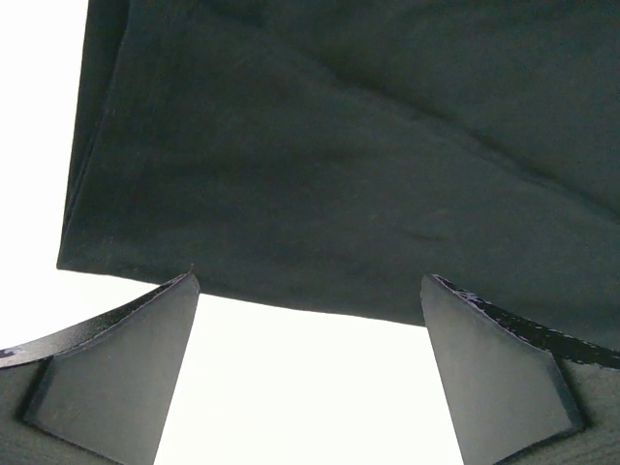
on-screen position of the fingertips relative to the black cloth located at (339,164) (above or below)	below
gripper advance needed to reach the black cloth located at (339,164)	3.0 inches
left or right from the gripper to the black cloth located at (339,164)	right
